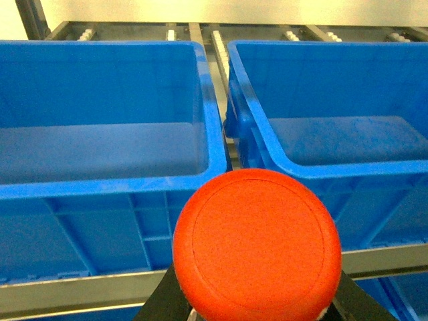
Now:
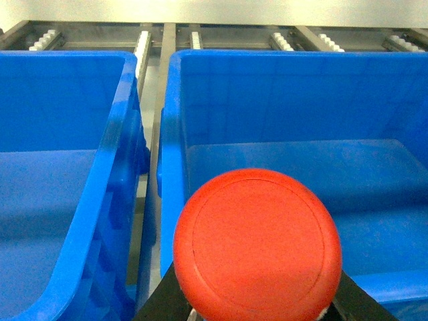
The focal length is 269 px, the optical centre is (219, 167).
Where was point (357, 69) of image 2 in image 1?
[369, 55]
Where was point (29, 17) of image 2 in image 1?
[69, 18]
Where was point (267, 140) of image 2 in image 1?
[294, 116]
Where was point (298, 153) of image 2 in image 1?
[320, 126]
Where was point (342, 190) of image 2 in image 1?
[358, 153]
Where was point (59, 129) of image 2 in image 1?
[130, 105]
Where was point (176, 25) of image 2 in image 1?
[199, 24]
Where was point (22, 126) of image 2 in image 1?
[102, 102]
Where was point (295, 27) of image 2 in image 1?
[305, 26]
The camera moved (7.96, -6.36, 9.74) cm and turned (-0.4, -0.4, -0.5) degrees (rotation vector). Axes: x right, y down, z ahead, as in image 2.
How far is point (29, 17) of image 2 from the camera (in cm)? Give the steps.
Same point in image 1: (69, 18)
Lens distortion: small
With the camera's turn undone = (69, 18) rotated by (0.4, 0.4, 0.5) degrees = (72, 15)
Disparity in x = 72 − 29 = 43 px
Pixels from centre = 72 − 219 = -147 px
Depth = (focal length × move right − pixels from centre × move ahead) ÷ disparity = (269 × 7.96 − (-147) × 9.74) ÷ 43 = (2141.24 − (-1431.78)) ÷ 43 = 3573.02 ÷ 43 = 83.1 cm
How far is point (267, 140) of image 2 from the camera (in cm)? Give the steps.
Same point in image 1: (294, 116)
Lens distortion: small
With the camera's turn undone = (294, 116) rotated by (0.4, 0.4, 0.5) degrees = (297, 115)
Disparity in x = 297 − 267 = 30 px
Pixels from centre = 297 − 219 = 78 px
Depth = (focal length × move right − pixels from centre × move ahead) ÷ disparity = (269 × 7.96 − 78 × 9.74) ÷ 30 = (2141.24 − 759.72) ÷ 30 = 1381.52 ÷ 30 = 46.1 cm
